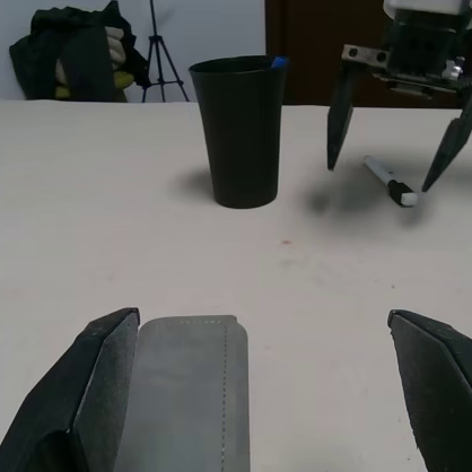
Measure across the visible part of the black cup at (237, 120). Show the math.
Physical size ≈ 13.2 cm
Opposite edges: (237, 58), (237, 208)
Size in pixels = 208 - 58 = 150 px
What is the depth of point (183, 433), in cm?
17.3
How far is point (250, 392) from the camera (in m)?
0.219
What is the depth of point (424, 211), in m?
0.360
